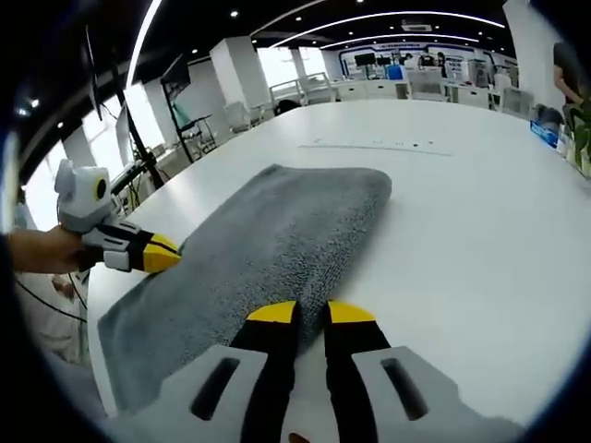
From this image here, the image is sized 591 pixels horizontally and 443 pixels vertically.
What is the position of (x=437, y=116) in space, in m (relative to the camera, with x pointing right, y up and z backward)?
(0.366, 0.277, -0.403)

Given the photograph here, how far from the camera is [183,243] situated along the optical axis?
20.8cm

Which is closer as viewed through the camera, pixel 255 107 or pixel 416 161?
pixel 416 161

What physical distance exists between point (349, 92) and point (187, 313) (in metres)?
2.864

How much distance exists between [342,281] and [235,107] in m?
3.640

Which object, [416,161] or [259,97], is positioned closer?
[416,161]

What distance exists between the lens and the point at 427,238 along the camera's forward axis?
0.141m

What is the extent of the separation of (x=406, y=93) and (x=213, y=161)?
8.486ft

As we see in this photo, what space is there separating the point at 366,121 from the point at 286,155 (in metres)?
0.245

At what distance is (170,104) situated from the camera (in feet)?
4.153

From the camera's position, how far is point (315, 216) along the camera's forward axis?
0.168 meters

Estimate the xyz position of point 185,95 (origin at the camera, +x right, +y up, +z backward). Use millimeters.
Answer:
(-2885, 2879, -3353)

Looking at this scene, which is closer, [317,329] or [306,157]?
[317,329]

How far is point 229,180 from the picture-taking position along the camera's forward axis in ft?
1.157

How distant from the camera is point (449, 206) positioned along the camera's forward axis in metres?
0.160

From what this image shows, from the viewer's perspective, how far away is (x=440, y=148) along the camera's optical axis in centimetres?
25.6

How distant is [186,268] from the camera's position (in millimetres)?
167
